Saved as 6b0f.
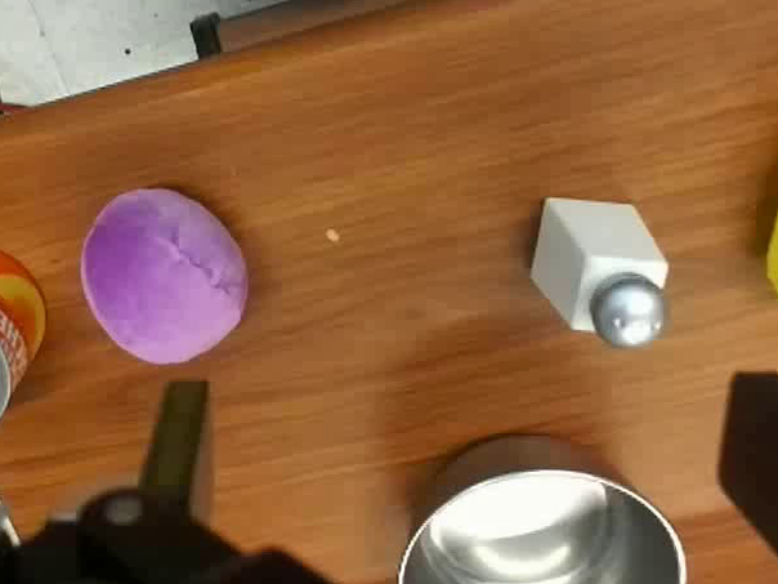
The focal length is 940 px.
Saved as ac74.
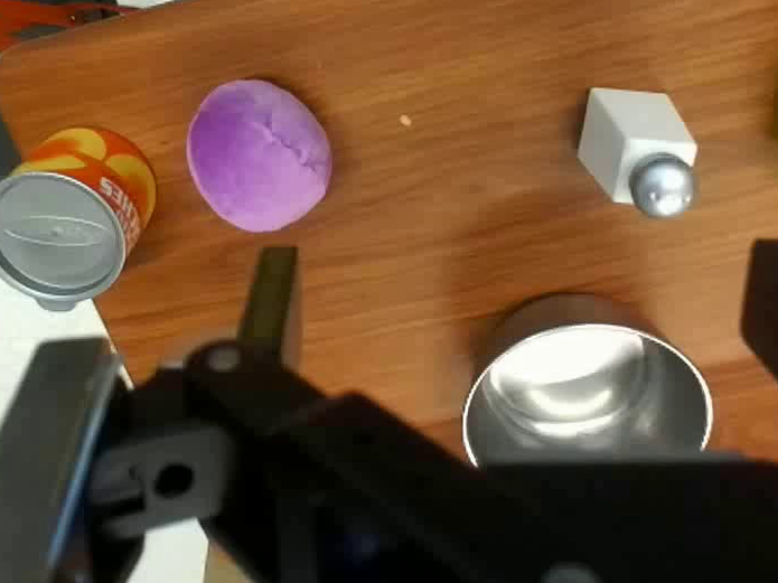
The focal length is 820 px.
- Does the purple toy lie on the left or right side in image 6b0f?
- left
